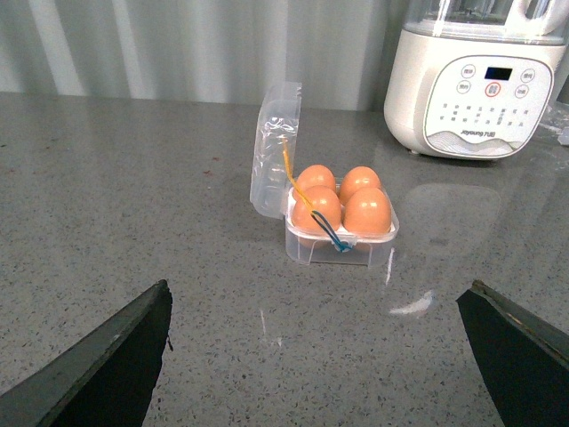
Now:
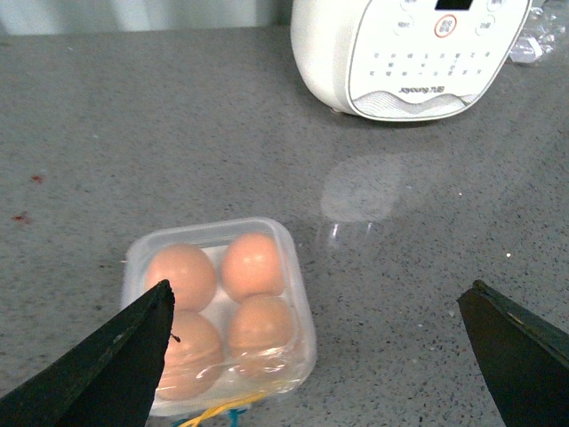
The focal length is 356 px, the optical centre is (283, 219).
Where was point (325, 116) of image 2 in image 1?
[406, 156]
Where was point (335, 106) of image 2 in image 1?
[413, 146]
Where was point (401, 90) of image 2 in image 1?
[462, 132]
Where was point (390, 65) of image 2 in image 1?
[455, 113]
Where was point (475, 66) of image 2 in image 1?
[517, 119]
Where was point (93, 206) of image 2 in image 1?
[250, 173]
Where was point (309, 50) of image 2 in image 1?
[398, 108]
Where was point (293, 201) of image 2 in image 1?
hidden
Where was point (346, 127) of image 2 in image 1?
[421, 161]
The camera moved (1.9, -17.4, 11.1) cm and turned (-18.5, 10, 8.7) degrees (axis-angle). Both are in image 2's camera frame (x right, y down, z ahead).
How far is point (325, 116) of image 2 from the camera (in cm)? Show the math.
Same point in image 1: (406, 156)
Lens distortion: small
Without the rotation = (406, 156) rotated by (18.5, -10, -8.7) degrees = (330, 16)
Parallax in y = 16 - 116 = -100 px
Pixels from centre = 16 - 219 = -203 px
Depth = (focal length * move down - pixels from centre * move ahead) / parallax = (356 * (-17.4) - (-203) * 11.1) / (-100) = (-6194.4 - (-2253.3)) / (-100) = -3941.1 / (-100) = 39.4 cm
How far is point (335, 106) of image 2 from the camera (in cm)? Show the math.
Same point in image 1: (413, 146)
Lens distortion: small
Without the rotation = (413, 146) rotated by (18.5, -10, -8.7) degrees = (336, 3)
Parallax in y = 3 - 106 = -103 px
Pixels from centre = 3 - 219 = -216 px
Depth = (focal length * move down - pixels from centre * move ahead) / parallax = (356 * (-17.4) - (-216) * 11.1) / (-103) = (-6194.4 - (-2397.6)) / (-103) = -3796.8 / (-103) = 36.9 cm
